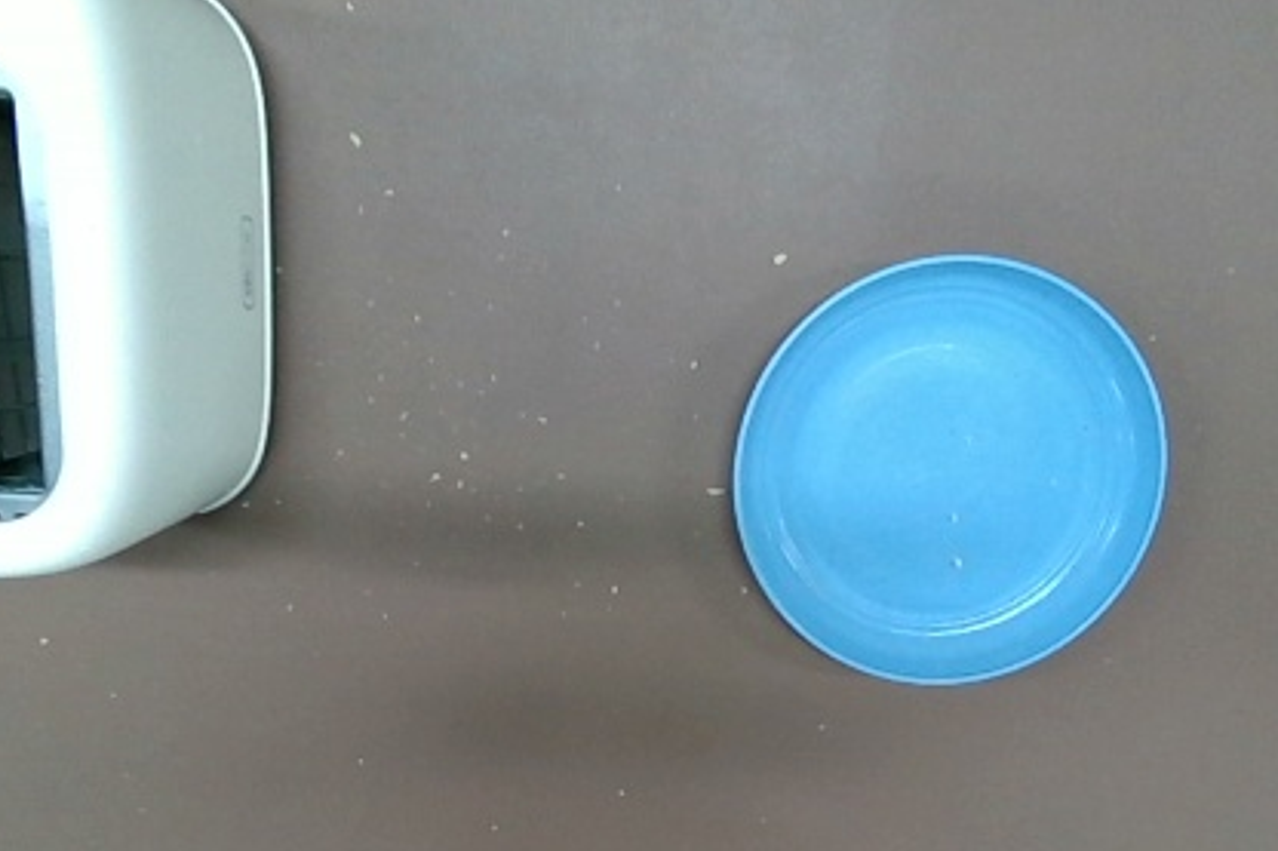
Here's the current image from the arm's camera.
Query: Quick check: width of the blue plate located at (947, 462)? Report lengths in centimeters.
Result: 20 centimeters
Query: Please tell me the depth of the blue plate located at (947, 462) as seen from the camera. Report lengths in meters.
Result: 0.56 meters
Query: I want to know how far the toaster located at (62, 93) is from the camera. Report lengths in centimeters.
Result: 37 centimeters
